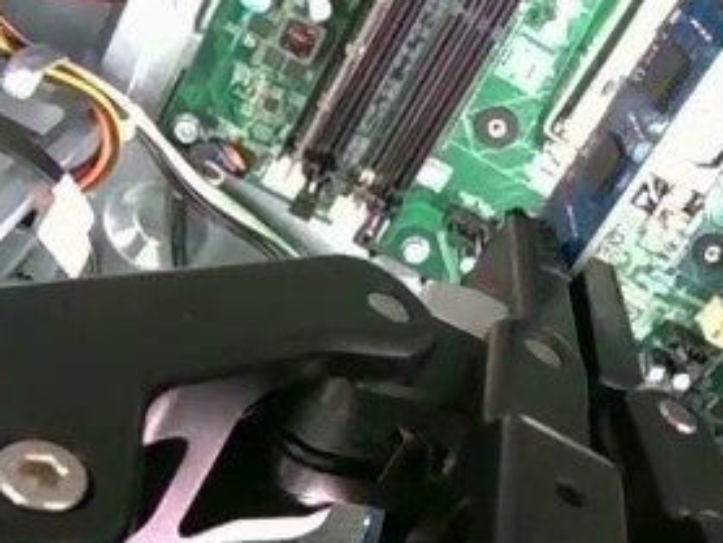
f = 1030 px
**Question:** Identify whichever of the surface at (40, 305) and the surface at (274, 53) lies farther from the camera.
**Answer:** the surface at (274, 53)

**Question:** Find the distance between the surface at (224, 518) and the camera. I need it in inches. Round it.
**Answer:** 4 inches

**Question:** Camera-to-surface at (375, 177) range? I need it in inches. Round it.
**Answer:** 11 inches

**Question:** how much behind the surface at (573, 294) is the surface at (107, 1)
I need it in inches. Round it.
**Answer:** 6 inches

